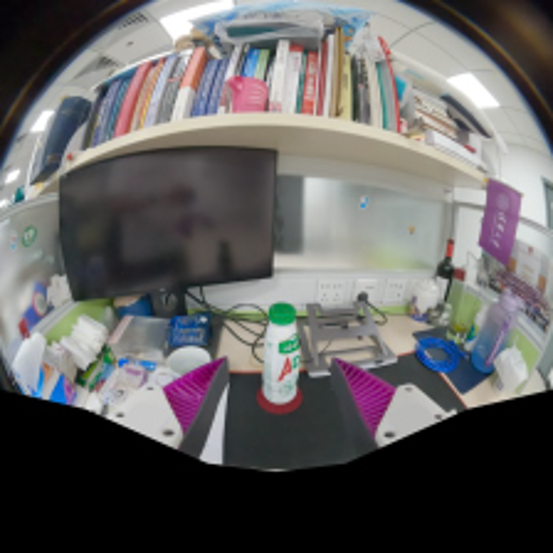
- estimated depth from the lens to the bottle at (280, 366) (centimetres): 31.6
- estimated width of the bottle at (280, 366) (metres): 0.049
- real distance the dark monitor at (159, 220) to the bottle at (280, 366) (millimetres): 372
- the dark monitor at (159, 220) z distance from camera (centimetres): 39.9
